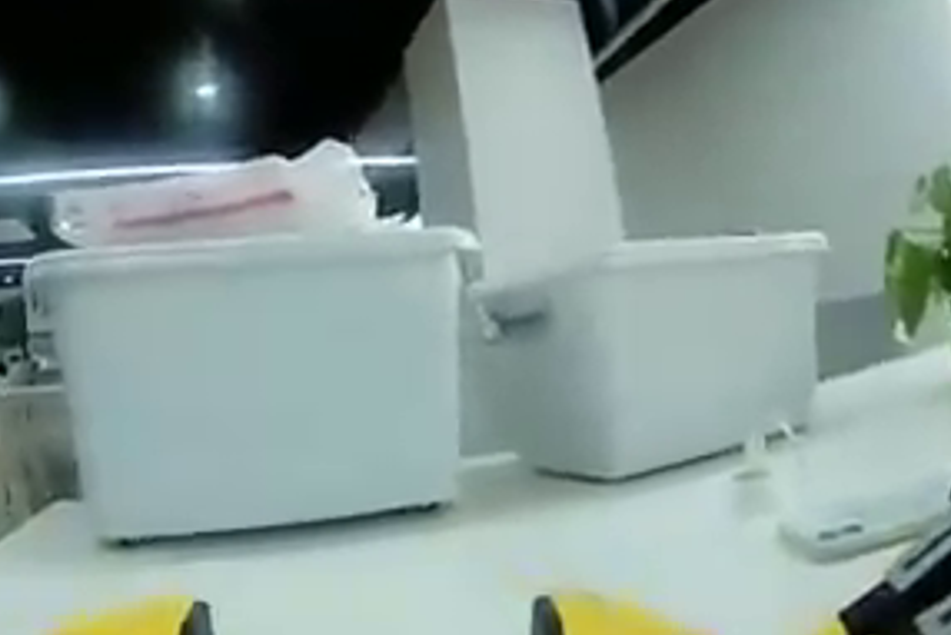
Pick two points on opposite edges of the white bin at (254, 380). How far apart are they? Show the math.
Real size ≈ 36.9 cm
Edge pixels: (72, 397), (457, 371)
Size in pixels = √((457 - 72)² + (397 - 371)²) = 386 px
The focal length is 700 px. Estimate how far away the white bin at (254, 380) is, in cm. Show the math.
Distance = focal length · real size / size in pixels = 700 · 36.9 / 386 = 66.9 cm
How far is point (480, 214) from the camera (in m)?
2.98
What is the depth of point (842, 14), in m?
2.48
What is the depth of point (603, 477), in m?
0.69
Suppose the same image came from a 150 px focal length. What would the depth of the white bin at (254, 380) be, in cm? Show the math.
Distance = focal length · real size / size in pixels = 150 · 36.9 / 386 = 14.3 cm
